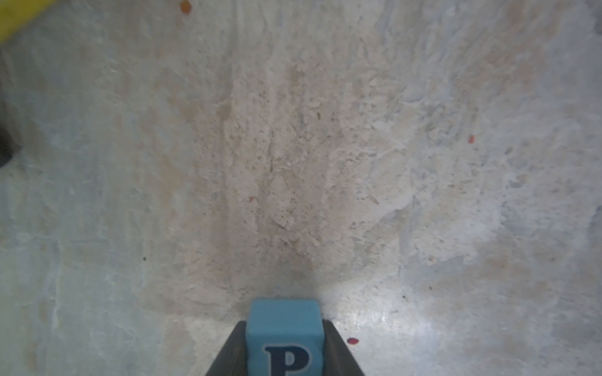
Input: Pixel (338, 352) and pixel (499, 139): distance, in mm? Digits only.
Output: 88
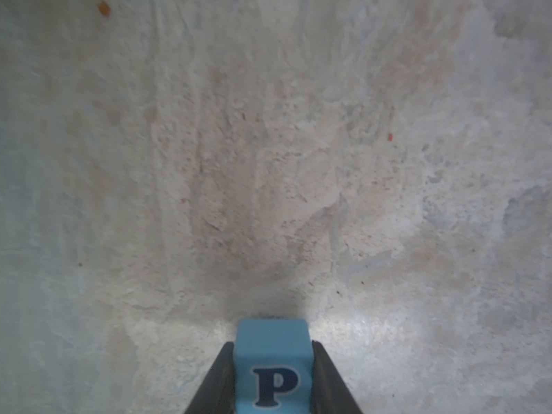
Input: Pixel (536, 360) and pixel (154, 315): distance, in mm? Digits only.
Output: 177
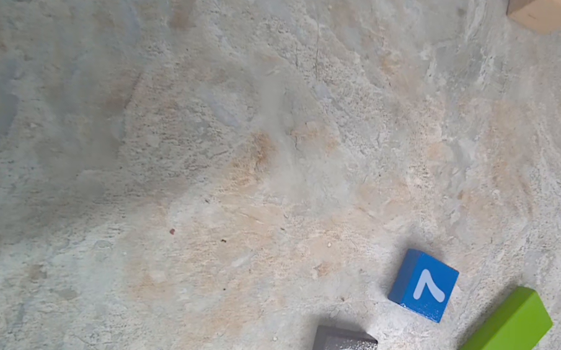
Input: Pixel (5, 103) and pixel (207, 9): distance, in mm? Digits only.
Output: 83
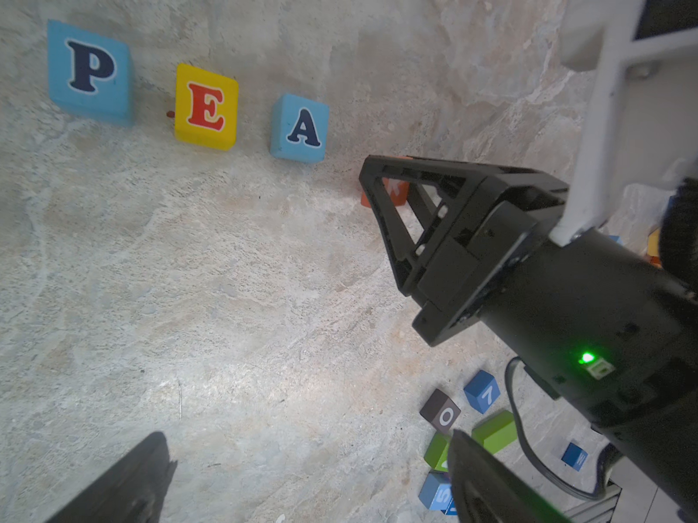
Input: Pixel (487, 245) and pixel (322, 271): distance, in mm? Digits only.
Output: 109
